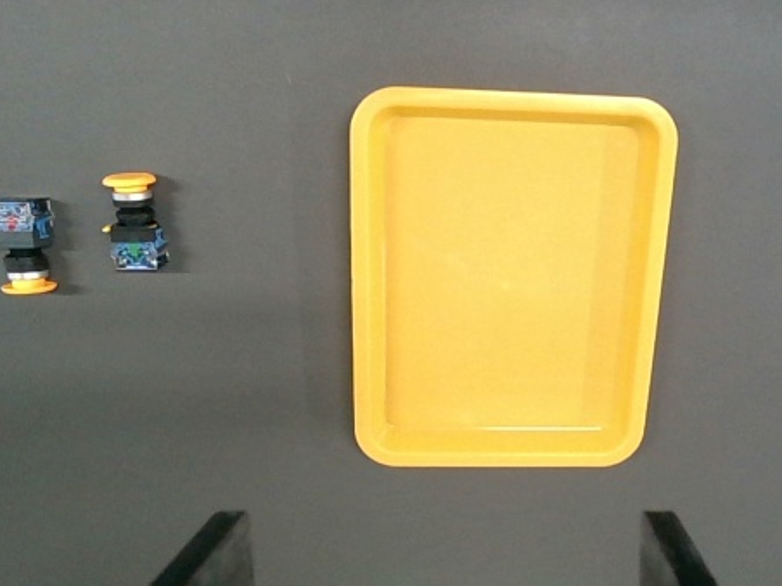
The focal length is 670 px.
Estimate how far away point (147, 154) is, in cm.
55.4
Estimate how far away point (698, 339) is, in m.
0.625
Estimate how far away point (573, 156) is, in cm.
57.0
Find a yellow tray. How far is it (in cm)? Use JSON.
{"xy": [509, 227], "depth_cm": 58.3}
